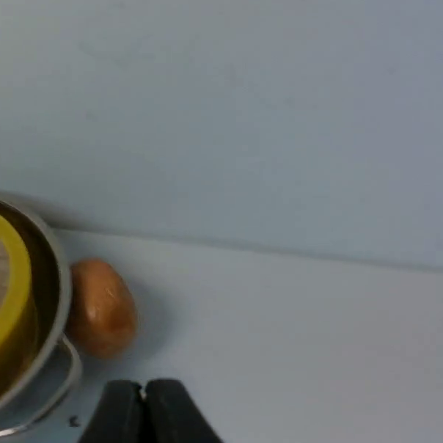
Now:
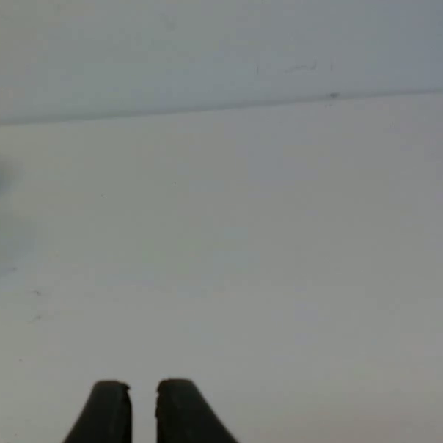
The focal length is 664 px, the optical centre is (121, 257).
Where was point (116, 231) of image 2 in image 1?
[273, 433]
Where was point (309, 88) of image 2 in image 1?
out of view
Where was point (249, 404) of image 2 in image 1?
out of view
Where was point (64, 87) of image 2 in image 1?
[246, 221]
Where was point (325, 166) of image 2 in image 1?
out of view
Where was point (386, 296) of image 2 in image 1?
out of view
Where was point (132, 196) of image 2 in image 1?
[292, 386]
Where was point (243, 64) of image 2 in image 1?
[428, 241]
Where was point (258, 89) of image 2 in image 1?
[438, 262]
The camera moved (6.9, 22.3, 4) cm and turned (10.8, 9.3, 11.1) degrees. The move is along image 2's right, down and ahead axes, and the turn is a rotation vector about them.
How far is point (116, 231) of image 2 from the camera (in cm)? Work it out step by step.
Same point in image 1: (273, 433)
Lens distortion: small
Without the rotation = (273, 433) rotated by (-10.8, -9.3, -11.1) degrees = (214, 543)
Shift in y = 543 - 231 = 312 px
Pixels from centre = 543 - 257 = 286 px
Depth = (focal length · move down - pixels from centre · move ahead) / shift = (664 · 22.3 - 286 · 4) / 312 = (14807.2 - 1144) / 312 = 13663.2 / 312 = 43.8 cm
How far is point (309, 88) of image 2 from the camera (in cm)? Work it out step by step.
Same point in image 1: out of view, so can't triangulate
Depth ≈ 58.5 cm
